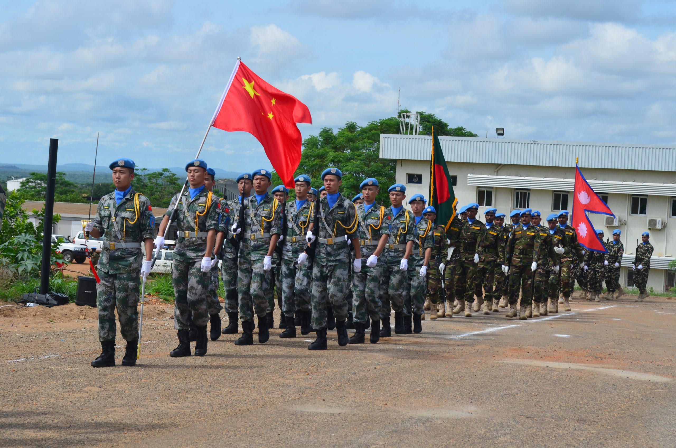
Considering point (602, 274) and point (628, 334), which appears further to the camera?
point (602, 274)

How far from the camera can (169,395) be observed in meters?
6.26

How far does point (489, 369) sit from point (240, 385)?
2.83 metres

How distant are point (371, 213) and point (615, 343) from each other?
426 centimetres

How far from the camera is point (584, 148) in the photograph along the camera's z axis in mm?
39938

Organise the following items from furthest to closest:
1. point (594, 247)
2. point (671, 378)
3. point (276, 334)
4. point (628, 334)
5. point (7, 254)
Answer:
point (594, 247) > point (7, 254) > point (628, 334) > point (276, 334) > point (671, 378)

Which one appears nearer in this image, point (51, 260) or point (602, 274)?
point (51, 260)

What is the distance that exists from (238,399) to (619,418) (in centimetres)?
322

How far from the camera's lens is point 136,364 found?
25.1ft

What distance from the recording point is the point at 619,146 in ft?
130

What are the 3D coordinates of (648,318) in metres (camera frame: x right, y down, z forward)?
(7.10, 2.15, 16.44)

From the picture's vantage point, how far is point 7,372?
712cm

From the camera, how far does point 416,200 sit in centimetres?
1190

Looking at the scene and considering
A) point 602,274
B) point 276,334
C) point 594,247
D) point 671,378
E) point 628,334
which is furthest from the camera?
point 602,274

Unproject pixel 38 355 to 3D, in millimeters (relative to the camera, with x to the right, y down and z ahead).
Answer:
(-3428, 1500, 8234)

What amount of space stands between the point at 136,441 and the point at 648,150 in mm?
39058

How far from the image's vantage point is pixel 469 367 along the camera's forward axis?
26.2ft

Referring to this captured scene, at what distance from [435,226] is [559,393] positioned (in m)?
6.80

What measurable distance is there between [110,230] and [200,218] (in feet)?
3.50

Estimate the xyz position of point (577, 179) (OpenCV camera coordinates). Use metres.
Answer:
(6.75, -1.24, 20.25)

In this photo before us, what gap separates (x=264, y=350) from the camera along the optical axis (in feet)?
28.6

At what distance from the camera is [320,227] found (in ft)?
29.5

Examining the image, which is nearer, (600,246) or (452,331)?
(452,331)
